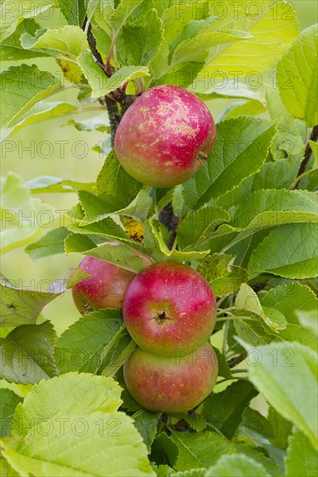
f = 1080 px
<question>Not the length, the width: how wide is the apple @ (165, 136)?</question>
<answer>About 0.069 m</answer>
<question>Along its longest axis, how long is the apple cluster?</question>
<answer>About 0.126 m</answer>
